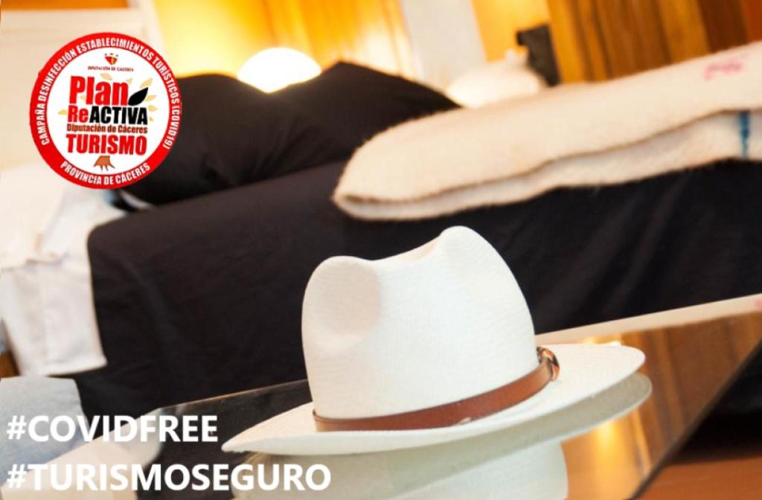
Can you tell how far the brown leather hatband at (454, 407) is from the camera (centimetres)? 106.6
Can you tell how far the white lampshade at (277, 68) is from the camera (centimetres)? 472.9
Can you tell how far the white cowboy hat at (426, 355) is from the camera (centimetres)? 106.7
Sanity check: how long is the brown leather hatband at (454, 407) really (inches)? 6.9
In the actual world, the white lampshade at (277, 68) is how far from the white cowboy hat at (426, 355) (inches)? 147.1
